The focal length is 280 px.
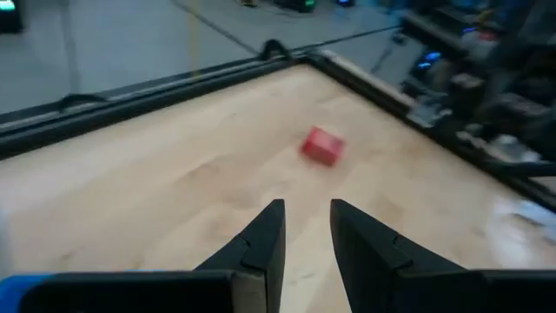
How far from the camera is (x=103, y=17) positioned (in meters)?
2.300

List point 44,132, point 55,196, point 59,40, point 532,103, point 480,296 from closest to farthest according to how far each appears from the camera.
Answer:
1. point 480,296
2. point 55,196
3. point 44,132
4. point 532,103
5. point 59,40

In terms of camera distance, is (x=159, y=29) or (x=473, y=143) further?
(x=159, y=29)

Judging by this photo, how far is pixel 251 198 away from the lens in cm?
32.7

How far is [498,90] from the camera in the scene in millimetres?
359

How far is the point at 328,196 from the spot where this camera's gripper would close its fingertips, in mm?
269

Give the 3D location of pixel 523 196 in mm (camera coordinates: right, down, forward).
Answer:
(487, 73, 558)

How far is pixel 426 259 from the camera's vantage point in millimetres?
61

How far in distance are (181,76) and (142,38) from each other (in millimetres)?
585

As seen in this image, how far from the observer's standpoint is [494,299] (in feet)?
0.118

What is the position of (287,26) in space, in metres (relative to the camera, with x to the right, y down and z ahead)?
(0.103, -1.769, 3.737)

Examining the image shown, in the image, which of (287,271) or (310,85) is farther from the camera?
(310,85)

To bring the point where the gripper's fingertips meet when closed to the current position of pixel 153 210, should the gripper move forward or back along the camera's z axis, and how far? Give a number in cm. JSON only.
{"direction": "forward", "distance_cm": 16.4}

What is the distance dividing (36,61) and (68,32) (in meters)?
0.453

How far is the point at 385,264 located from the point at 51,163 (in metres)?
0.329

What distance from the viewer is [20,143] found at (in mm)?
268

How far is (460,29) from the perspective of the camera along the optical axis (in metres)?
0.923

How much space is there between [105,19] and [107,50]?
0.536 meters

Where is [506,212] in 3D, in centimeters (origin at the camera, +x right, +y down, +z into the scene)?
(39.9, 9.4, 49.2)

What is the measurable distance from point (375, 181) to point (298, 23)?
4113 millimetres

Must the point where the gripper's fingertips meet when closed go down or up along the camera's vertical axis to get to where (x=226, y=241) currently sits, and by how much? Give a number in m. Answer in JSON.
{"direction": "down", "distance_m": 0.061}

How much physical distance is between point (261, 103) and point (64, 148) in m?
0.288

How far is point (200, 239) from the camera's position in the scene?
269 millimetres

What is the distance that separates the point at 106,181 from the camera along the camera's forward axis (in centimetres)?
28.1

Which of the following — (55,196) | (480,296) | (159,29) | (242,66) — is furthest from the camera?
(159,29)

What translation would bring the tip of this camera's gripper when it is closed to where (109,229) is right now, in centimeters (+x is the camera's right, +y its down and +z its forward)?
(-16.1, 4.3, 13.8)

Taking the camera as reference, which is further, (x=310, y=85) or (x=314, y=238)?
(x=310, y=85)
